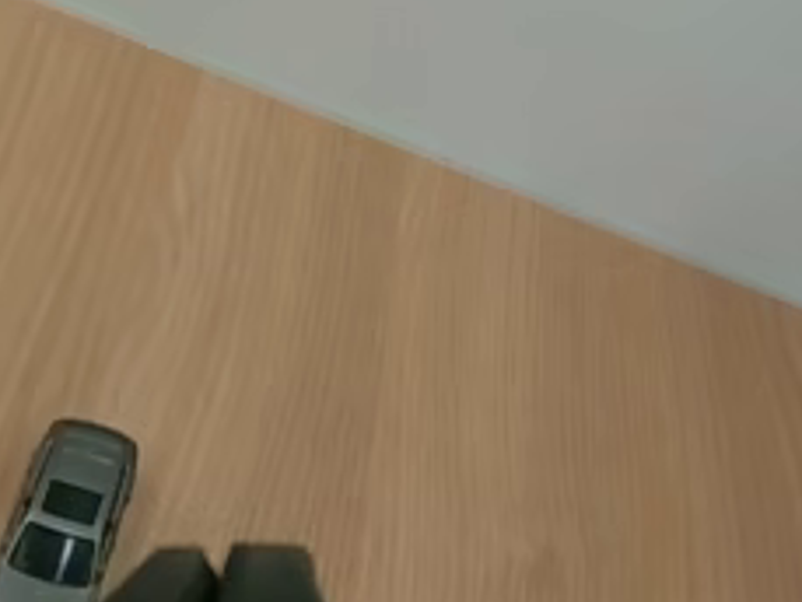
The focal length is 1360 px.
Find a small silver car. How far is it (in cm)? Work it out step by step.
Location: (40, 586)
Endpoints: (7, 525), (108, 565)
Size in pixels = sqrt((108 - 7)^2 + (565 - 525)^2) = 109 px
Physical size ≈ 2.6 cm
Depth = focal length * physical size / size in pixels = 1360 * 2.6 / 109 = 32.4 cm
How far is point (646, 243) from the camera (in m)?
0.539
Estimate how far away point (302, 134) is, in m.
0.496
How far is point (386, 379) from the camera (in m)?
0.434
